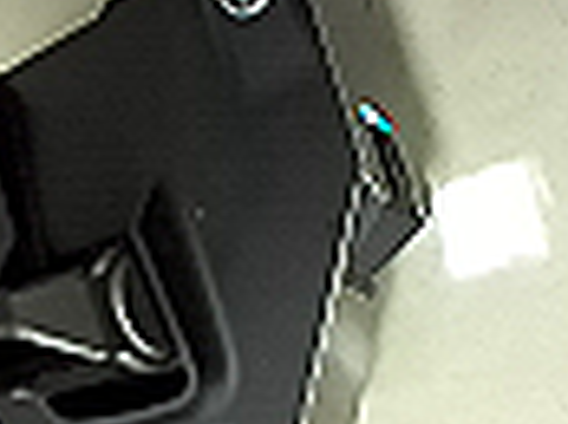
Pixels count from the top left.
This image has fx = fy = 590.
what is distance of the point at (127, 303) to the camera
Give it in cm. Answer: 55.7
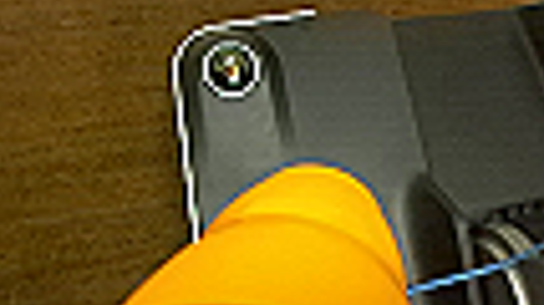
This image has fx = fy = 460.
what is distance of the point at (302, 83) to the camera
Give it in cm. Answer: 45.9
